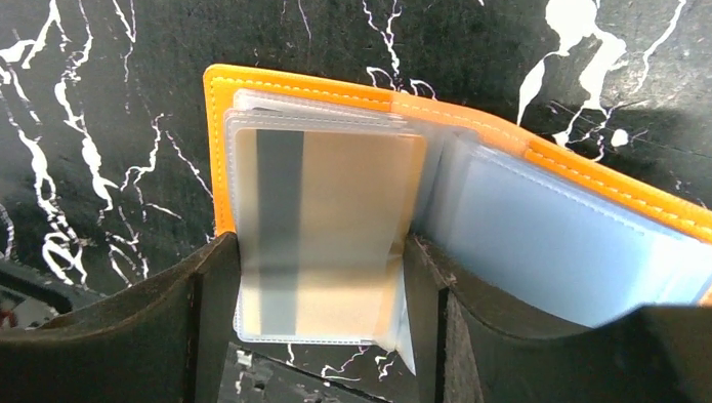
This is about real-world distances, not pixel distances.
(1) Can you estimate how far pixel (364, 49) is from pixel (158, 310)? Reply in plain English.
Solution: Looks like 8.6 cm.
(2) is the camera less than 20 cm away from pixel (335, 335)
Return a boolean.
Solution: True
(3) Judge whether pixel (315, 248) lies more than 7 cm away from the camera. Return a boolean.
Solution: True
